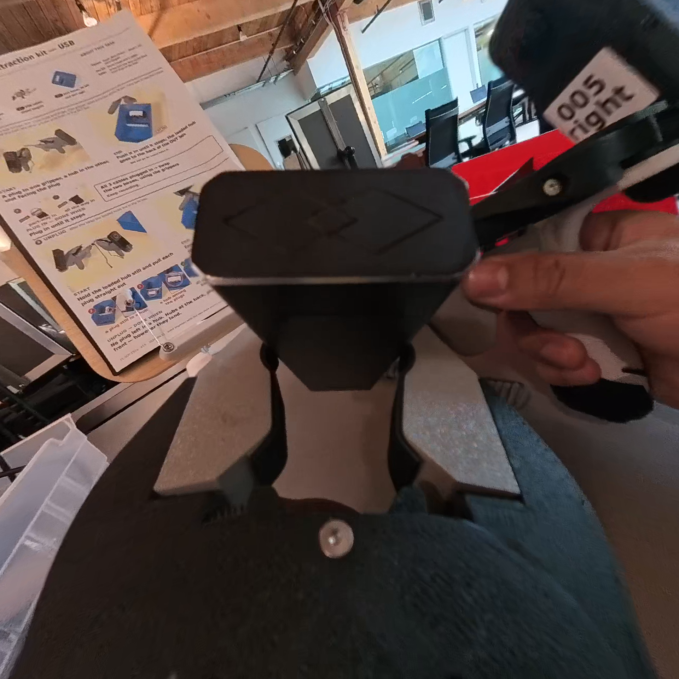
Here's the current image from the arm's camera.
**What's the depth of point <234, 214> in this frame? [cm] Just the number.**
5.2

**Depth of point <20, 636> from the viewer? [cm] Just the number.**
15.1

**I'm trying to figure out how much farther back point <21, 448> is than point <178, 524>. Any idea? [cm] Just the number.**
18.5

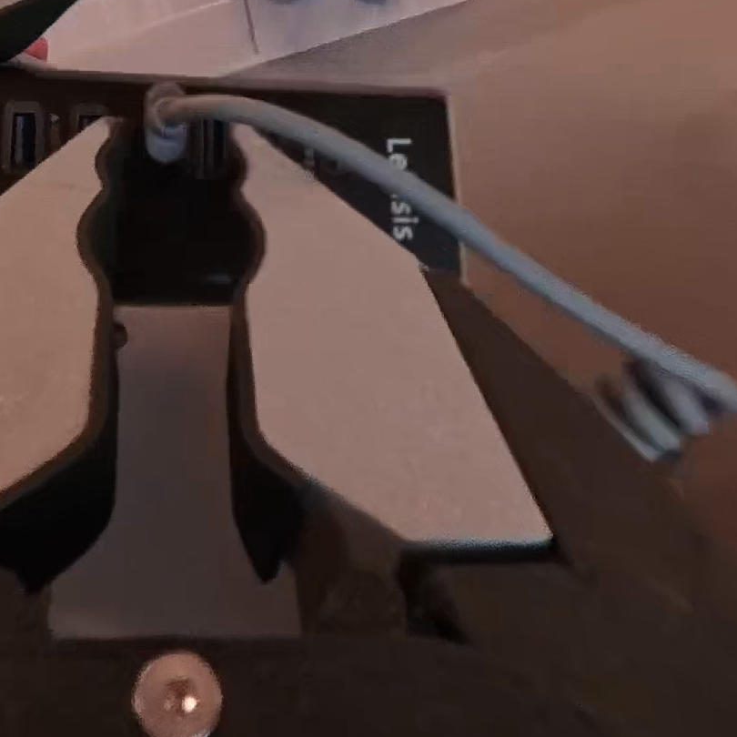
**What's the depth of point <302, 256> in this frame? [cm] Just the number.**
9.8

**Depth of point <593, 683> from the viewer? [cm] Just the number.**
6.7

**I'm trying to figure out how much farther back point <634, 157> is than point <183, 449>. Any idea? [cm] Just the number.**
6.1

